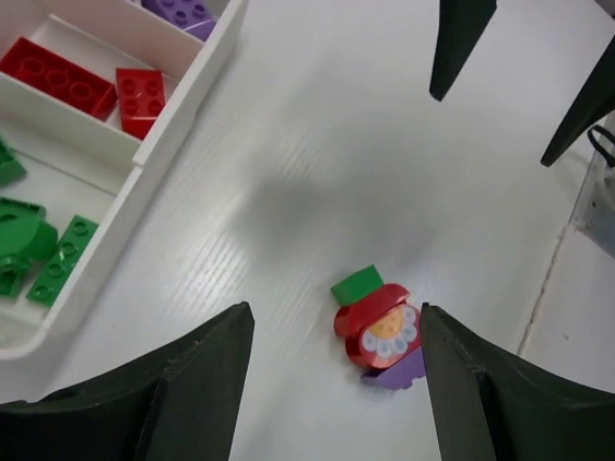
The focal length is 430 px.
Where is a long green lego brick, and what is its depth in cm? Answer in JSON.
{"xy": [51, 279], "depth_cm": 28.1}
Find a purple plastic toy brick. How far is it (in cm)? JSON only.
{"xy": [198, 19], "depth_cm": 32.3}
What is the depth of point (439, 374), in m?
0.120
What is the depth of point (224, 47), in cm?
31.2
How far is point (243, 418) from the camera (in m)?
0.318
